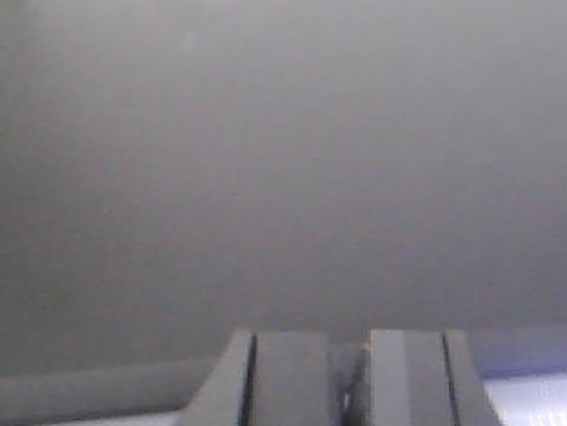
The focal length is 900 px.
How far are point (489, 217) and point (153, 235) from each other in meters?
0.131

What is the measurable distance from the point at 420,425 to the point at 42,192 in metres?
0.319

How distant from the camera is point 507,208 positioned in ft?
1.123

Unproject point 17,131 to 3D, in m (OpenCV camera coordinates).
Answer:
(-0.126, -0.039, 0.439)

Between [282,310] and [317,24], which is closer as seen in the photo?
[282,310]

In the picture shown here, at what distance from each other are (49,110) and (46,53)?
0.223 ft

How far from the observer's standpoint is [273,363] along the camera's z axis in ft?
0.375

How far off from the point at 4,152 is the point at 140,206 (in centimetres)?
9.0

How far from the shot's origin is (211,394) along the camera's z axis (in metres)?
0.108

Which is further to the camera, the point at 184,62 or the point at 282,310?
the point at 184,62

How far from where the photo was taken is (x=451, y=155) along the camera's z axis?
377 millimetres

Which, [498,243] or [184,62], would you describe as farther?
[184,62]

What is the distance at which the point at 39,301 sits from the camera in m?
0.332

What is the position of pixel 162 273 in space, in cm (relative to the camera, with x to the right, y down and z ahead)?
(-4.4, 2.2, 33.6)

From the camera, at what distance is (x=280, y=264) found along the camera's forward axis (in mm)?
330

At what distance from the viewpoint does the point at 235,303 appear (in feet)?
1.037

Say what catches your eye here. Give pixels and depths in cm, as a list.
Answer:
- worktop [377,97]: 42.6 cm

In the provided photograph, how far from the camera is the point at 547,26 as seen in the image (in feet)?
1.534
